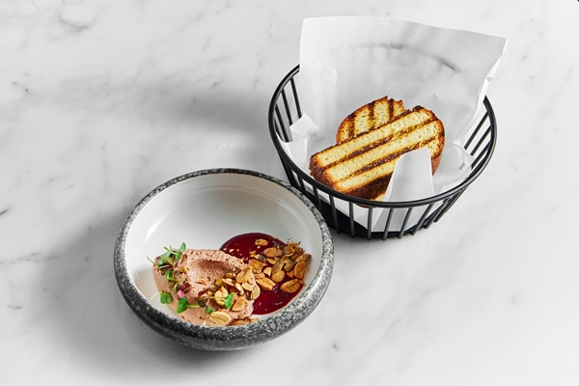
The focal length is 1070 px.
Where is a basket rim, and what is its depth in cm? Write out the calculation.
Location: (372, 202)
Edge pixels: (273, 142), (478, 175)
Apparent span = sqrt((478 - 273)**2 + (175 - 142)**2) = 208 px
Real span ~ 17.0 cm
Distance from the camera = focal length * real span / apparent span = 1070 * 17.0 / 208 = 87.5 cm
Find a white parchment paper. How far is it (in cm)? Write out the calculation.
Location: (394, 74)
Edge pixels: (299, 72), (481, 101)
Apparent span = sqrt((481 - 299)**2 + (101 - 72)**2) = 184 px
Real span ~ 17.1 cm
Distance from the camera = focal length * real span / apparent span = 1070 * 17.1 / 184 = 99.4 cm
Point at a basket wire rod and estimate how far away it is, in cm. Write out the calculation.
Location: (295, 97)
Edge pixels: (291, 77), (300, 117)
Apparent span = sqrt((300 - 291)**2 + (117 - 77)**2) = 41 px
Real span ~ 3.9 cm
Distance from the camera = focal length * real span / apparent span = 1070 * 3.9 / 41 = 101.8 cm
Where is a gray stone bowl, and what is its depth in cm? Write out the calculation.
Location: (212, 227)
Edge pixels: (114, 258), (330, 236)
Apparent span = sqrt((330 - 114)**2 + (258 - 236)**2) = 217 px
Real span ~ 18.5 cm
Distance from the camera = focal length * real span / apparent span = 1070 * 18.5 / 217 = 91.2 cm
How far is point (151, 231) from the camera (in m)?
0.916
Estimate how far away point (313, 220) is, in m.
0.893
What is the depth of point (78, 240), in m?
0.955
